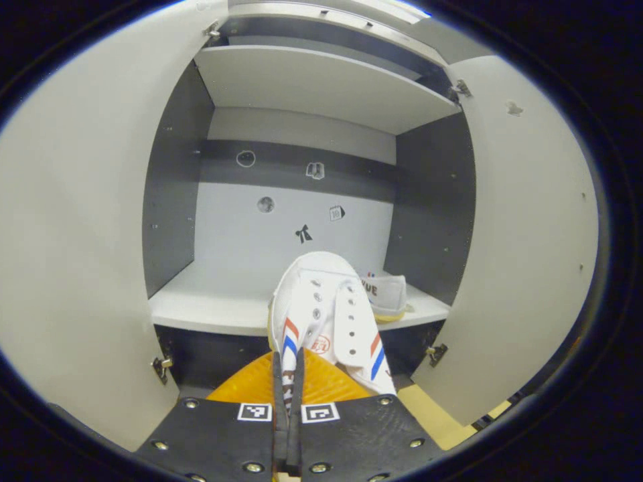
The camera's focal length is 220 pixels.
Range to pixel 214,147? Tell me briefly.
I'd say 18.4 in.
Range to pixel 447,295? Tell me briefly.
I'd estimate 17.0 in.
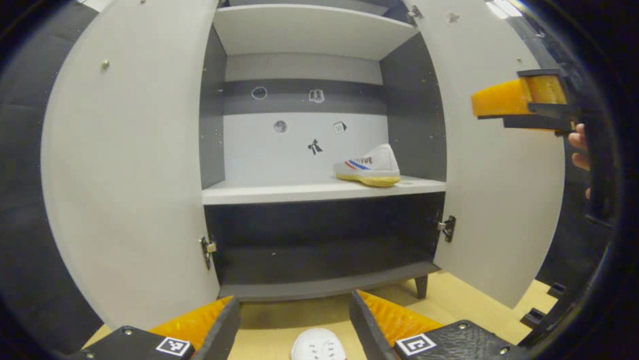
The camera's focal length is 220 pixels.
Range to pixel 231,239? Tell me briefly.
I'd say 22.3 in.
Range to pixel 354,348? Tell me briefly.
I'd estimate 11.8 in.
